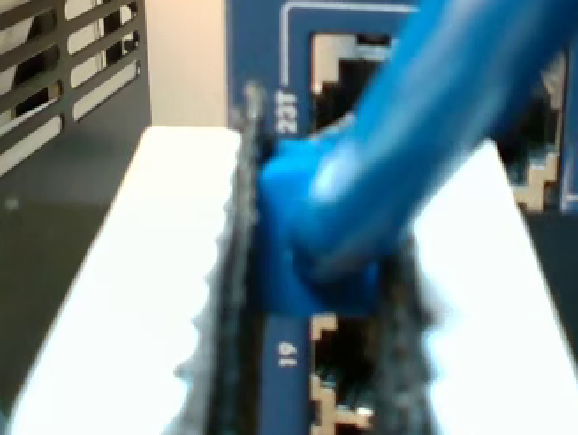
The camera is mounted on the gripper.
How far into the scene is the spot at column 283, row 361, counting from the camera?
12.7 centimeters

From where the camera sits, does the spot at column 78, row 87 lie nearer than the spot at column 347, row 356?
no

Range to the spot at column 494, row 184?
9.6 centimeters

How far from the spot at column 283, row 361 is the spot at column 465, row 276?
4.8 centimeters

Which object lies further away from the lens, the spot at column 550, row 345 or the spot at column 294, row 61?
the spot at column 294, row 61

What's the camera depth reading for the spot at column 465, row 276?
8.2 centimeters

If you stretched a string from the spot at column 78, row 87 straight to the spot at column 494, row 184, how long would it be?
38.6 centimeters

